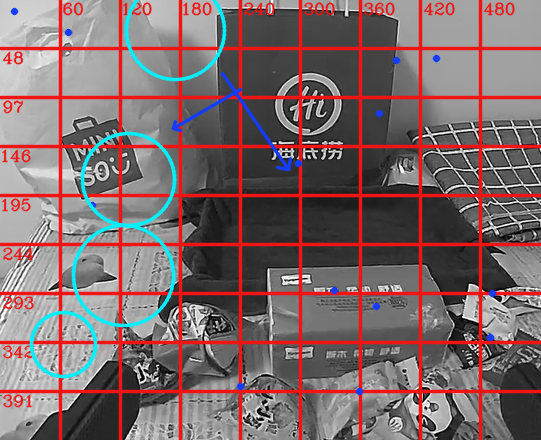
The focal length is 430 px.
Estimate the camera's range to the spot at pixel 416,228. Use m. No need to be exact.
about 0.56 meters
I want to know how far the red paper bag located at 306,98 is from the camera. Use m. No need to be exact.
about 0.53 meters
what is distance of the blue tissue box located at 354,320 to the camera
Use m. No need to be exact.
about 0.34 meters
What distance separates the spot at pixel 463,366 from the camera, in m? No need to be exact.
about 0.35 meters
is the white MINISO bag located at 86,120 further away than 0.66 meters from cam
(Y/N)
N
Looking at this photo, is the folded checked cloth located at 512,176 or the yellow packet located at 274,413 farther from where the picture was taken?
the folded checked cloth
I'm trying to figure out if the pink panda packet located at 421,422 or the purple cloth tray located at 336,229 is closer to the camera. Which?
the pink panda packet
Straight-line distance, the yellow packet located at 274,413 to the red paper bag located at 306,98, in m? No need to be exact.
about 0.39 meters
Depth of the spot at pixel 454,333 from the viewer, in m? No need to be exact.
about 0.38 meters
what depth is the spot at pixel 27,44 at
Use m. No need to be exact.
about 0.41 meters
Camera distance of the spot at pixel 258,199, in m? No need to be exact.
about 0.59 meters
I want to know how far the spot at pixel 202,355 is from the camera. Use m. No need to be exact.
about 0.32 meters
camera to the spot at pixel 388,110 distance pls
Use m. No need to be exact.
about 0.55 meters
